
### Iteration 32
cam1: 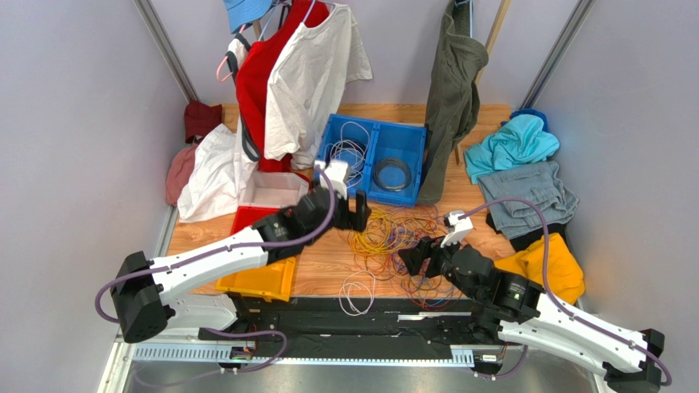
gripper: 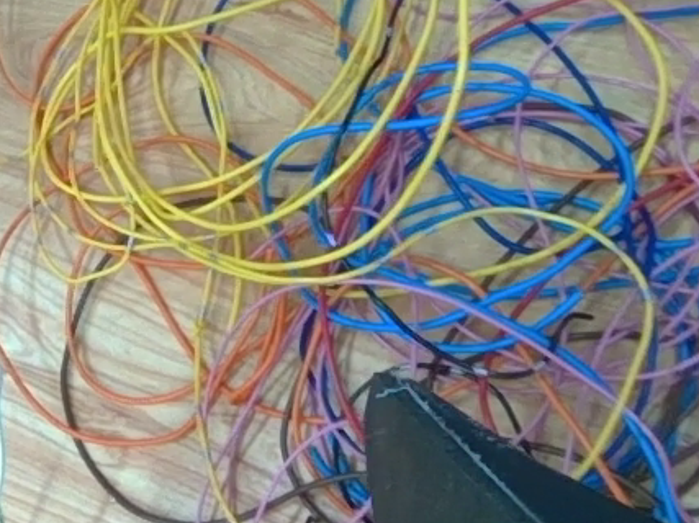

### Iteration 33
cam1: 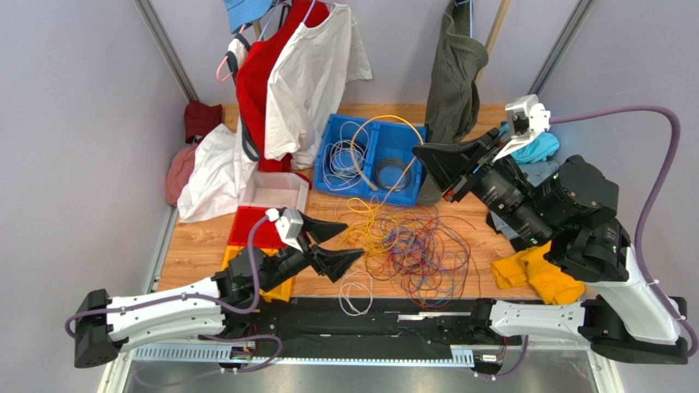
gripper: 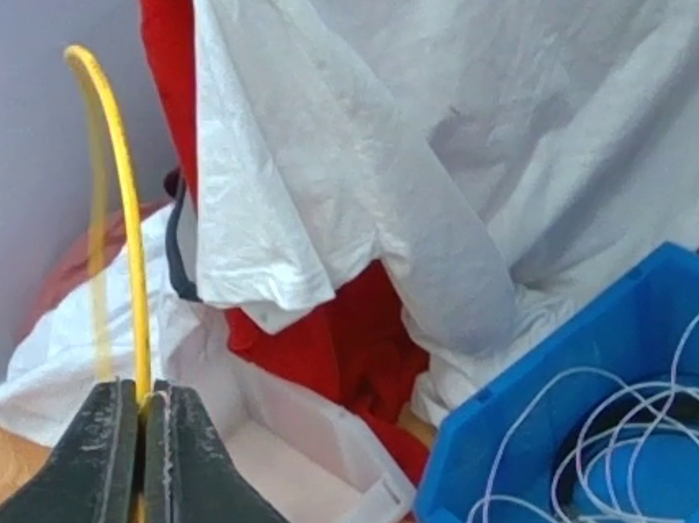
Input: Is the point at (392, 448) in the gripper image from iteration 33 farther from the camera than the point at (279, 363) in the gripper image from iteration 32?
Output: Yes.
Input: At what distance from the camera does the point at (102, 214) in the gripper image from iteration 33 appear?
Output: About 101.6 centimetres.
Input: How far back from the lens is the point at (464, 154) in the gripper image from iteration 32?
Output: About 30.1 centimetres.
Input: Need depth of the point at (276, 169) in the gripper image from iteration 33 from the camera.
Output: About 54.2 centimetres.
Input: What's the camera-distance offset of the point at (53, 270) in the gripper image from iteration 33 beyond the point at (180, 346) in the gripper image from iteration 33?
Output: About 27.3 centimetres.
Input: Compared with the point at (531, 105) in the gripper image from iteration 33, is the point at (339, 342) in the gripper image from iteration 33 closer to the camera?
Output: No.
